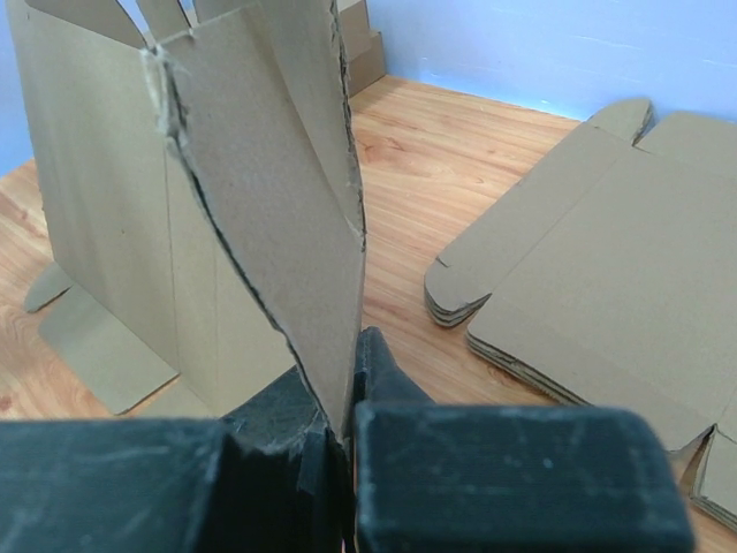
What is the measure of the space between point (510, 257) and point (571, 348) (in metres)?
0.104

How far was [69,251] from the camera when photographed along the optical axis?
0.487 m

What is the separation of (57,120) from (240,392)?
253mm

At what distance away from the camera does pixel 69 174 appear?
1.332 feet

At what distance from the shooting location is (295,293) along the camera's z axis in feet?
0.264

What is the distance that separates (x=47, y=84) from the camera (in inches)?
14.52

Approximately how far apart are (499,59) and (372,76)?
173 millimetres

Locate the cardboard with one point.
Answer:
(272, 220)

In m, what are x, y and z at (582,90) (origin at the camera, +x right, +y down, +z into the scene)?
(0.246, -0.214, 0.561)

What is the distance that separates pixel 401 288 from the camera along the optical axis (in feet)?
1.465

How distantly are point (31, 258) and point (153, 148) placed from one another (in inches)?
13.47

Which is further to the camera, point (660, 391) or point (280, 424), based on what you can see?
point (660, 391)

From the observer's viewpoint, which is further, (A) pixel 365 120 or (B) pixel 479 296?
(A) pixel 365 120

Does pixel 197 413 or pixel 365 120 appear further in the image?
pixel 365 120

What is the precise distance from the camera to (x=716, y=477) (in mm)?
289

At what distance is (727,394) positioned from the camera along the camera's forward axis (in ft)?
1.101

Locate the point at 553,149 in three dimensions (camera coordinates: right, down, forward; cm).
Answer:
(19.8, -13.6, 52.3)

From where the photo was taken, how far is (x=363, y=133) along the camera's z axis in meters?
0.613
